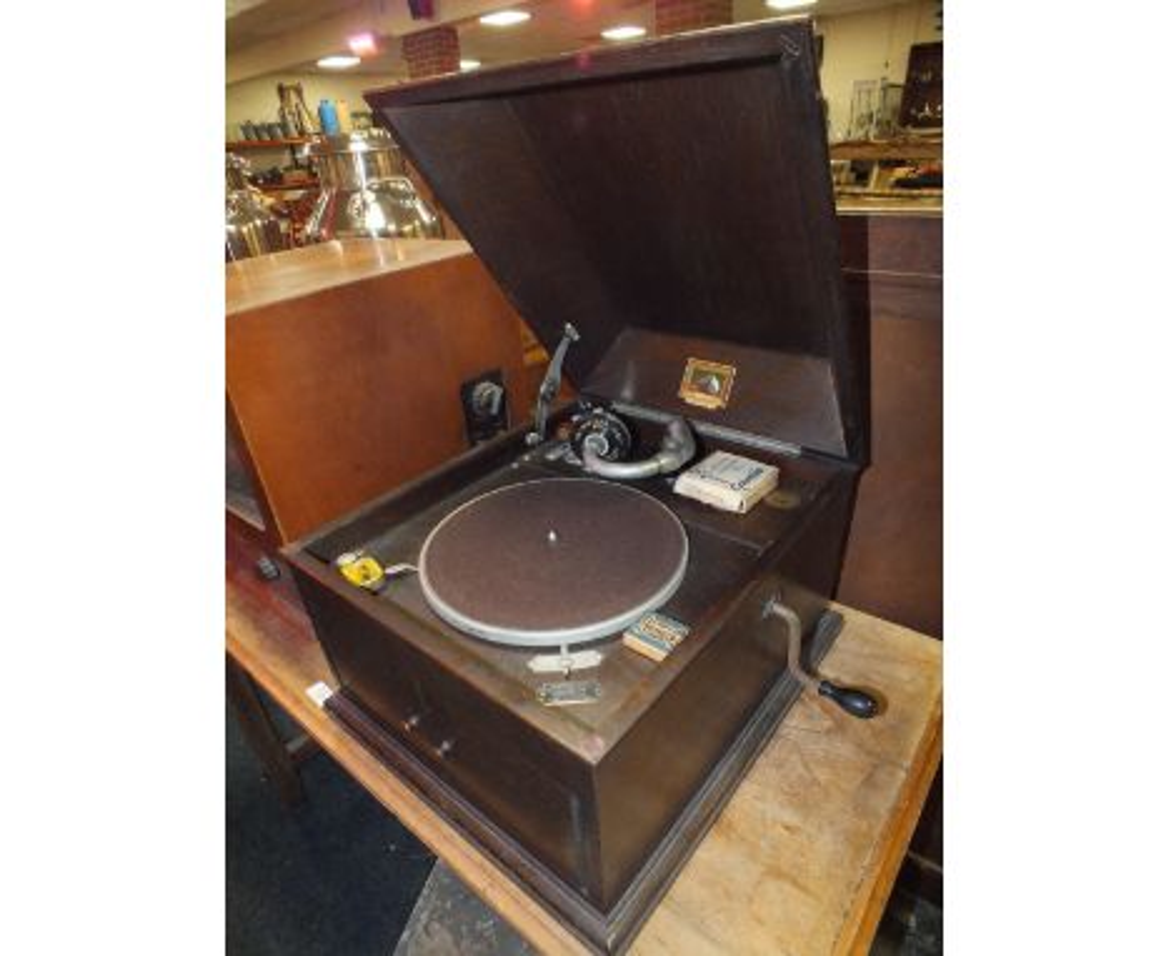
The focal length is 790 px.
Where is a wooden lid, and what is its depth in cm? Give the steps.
Position in the image: (656, 216)
Opposite edges: (451, 76), (856, 386)
Span in pixels = √((856 − 451)² + (386 − 76)²) = 510 px
Real span ≈ 48.7 cm
Depth = focal length × real span ÷ span in pixels = 790 × 48.7 ÷ 510 = 75.4 cm
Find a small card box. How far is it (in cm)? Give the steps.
Position in the image: (726, 481)
Opposite edges: (676, 484), (776, 479)
Span in pixels = √((776 − 676)² + (484 − 479)²) = 100 px
Real span ≈ 10.2 cm
Depth = focal length × real span ÷ span in pixels = 790 × 10.2 ÷ 100 = 80.6 cm
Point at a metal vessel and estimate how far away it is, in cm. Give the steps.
Position in the image: (366, 191)
Opposite edges: (309, 148), (439, 236)
Span in pixels = √((439 − 309)² + (236 − 148)²) = 157 px
Real span ≈ 27.6 cm
Depth = focal length × real span ÷ span in pixels = 790 × 27.6 ÷ 157 = 138.9 cm
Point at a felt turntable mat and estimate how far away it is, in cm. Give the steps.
Position in the image: (554, 561)
Opposite edges: (421, 576), (686, 546)
Span in pixels = √((686 − 421)² + (576 − 546)²) = 267 px
Real span ≈ 24.6 cm
Depth = focal length × real span ÷ span in pixels = 790 × 24.6 ÷ 267 = 72.8 cm
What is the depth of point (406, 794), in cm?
76.2
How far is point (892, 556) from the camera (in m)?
0.960
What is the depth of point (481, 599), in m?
0.685
